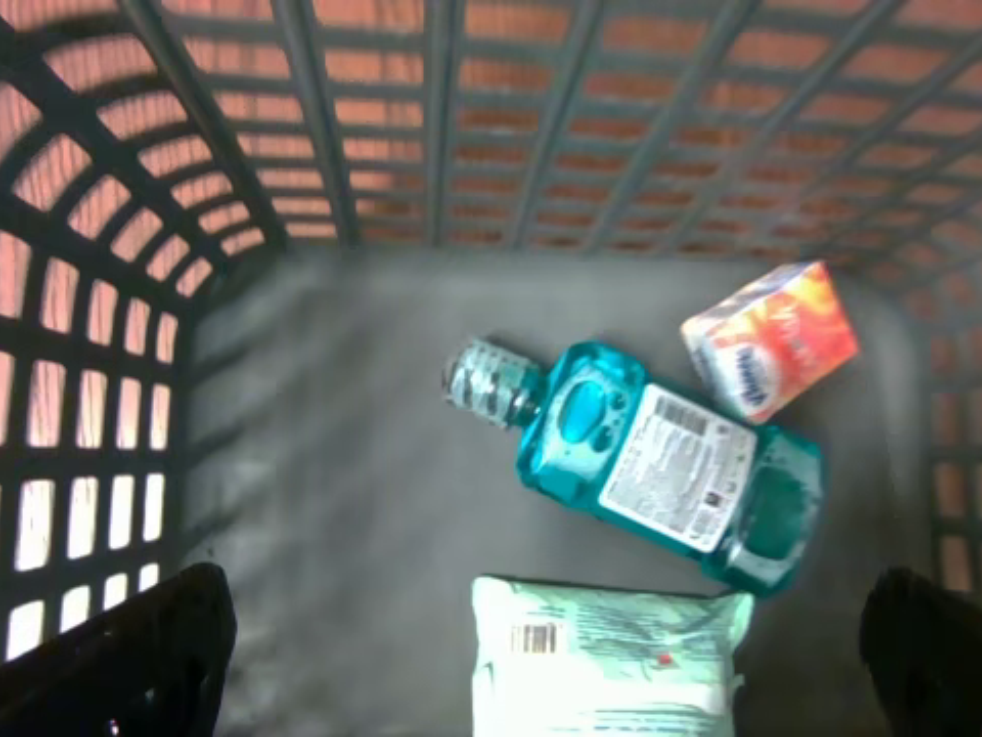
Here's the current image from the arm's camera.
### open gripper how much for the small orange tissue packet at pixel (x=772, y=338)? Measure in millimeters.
About 76 millimeters

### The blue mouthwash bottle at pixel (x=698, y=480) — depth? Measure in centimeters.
About 28.9 centimeters

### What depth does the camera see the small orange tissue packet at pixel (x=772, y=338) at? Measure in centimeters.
About 30.9 centimeters

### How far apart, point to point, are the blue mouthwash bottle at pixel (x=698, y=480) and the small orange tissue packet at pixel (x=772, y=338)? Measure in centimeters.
About 7.6 centimeters

